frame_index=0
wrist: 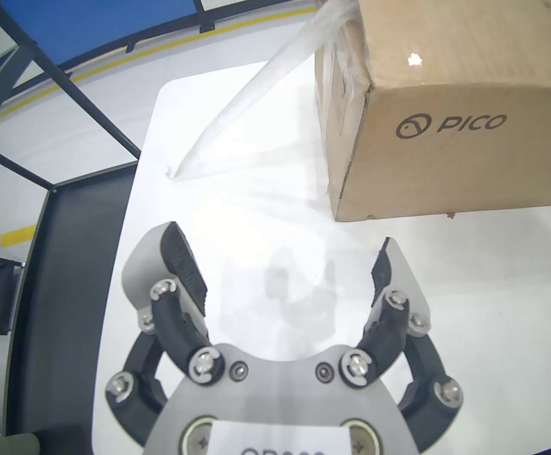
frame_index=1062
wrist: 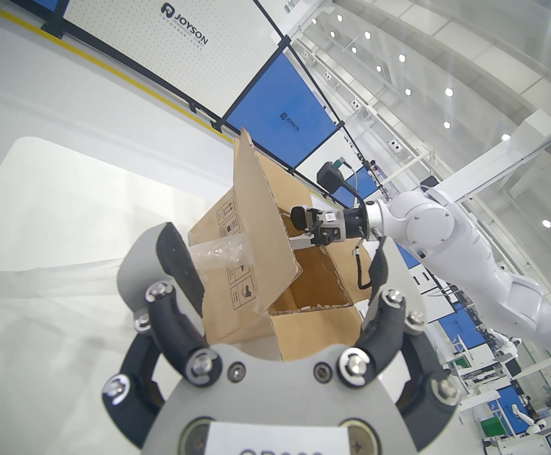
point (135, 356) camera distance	73 mm.
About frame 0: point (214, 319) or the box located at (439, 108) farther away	Point (214, 319).
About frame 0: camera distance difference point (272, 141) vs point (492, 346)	132 mm.
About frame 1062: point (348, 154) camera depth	3407 mm.
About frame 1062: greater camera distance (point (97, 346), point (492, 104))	Point (492, 104).
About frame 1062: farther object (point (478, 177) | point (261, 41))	Point (478, 177).
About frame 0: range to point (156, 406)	61 mm.
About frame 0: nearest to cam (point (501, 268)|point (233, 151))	Point (501, 268).
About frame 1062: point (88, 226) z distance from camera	314 mm.
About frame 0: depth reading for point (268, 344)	207 mm.
